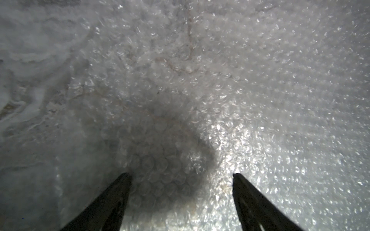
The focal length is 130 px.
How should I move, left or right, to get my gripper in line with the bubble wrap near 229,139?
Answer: Right for the bubble wrap near 229,139.
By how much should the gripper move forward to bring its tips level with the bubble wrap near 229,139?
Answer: 3.1 cm in the pointing direction.
